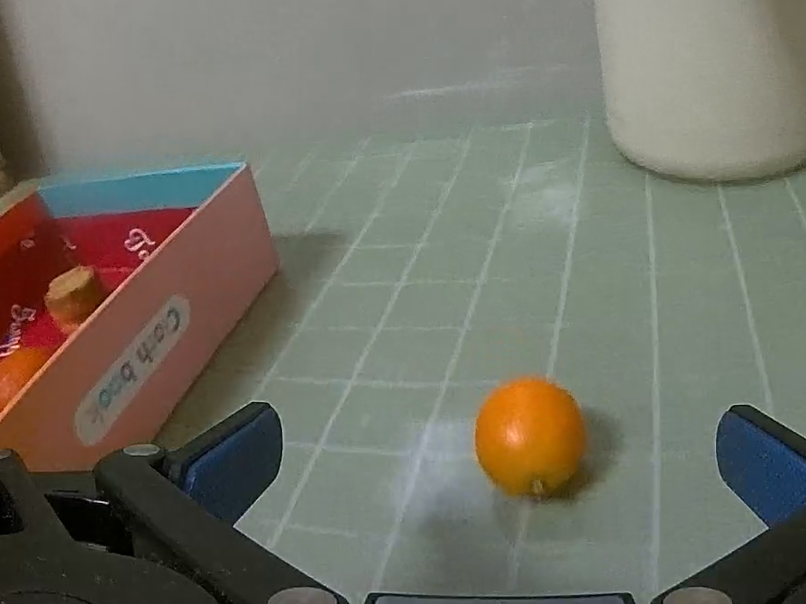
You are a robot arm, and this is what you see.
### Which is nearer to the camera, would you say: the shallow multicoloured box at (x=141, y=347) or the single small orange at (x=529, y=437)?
single small orange

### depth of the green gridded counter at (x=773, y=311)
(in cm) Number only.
23.9

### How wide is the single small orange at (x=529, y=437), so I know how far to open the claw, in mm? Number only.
31

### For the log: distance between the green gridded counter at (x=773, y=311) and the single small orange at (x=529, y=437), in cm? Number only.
11.9

